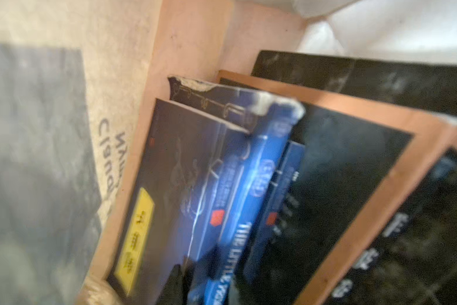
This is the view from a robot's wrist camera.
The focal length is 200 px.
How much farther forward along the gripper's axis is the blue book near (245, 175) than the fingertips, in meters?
0.015 meters.

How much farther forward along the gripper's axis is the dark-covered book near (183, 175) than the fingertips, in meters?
0.033 meters.

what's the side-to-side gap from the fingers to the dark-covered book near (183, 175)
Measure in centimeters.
1.2 centimeters to the left.

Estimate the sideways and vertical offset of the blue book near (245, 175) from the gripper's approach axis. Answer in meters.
0.018 meters to the right, 0.044 meters up.

